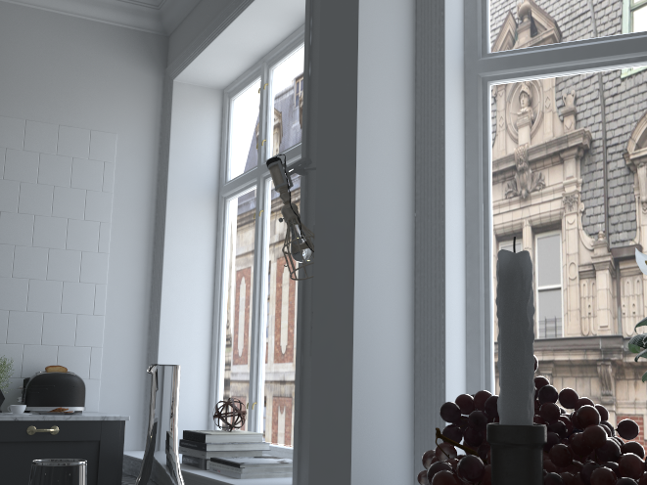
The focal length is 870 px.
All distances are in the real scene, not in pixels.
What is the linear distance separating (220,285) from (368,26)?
2.56 m

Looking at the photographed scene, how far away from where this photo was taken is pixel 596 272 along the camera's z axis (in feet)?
8.83

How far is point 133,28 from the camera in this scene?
4937 millimetres

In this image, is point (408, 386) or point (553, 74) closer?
point (408, 386)

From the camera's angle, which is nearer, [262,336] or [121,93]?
[262,336]

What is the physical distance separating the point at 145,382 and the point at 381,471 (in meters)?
2.57

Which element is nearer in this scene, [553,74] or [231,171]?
[553,74]

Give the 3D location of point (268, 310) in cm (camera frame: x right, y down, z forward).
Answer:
(-27, 33, 425)

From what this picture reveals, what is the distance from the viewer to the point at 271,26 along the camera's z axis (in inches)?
163

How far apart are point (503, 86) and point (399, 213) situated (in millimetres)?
672

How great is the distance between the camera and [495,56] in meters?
2.92

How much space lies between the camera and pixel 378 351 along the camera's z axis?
95.3 inches

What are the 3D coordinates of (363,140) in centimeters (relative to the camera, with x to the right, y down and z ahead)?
(11, -29, 244)

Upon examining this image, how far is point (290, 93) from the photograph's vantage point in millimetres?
4274

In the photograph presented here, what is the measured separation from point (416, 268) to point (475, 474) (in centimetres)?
189

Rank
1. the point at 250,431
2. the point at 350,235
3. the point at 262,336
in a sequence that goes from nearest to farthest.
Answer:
the point at 350,235 < the point at 250,431 < the point at 262,336

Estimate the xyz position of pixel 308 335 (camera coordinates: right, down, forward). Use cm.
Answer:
(-5, 32, 303)

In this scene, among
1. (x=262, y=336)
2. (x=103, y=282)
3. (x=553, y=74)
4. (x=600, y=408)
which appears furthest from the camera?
(x=103, y=282)

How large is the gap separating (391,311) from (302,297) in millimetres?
639

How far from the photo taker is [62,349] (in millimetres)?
4523

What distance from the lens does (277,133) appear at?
437cm

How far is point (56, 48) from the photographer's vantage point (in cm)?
473

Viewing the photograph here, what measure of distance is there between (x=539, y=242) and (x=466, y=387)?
526mm
